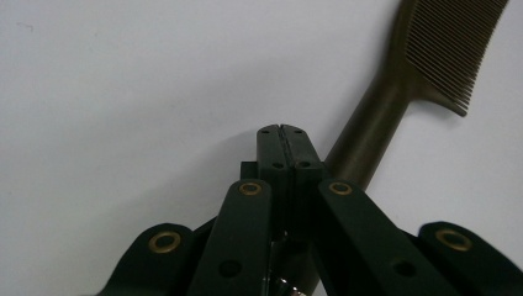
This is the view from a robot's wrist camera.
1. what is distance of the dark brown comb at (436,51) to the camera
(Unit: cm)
13.4 centimeters
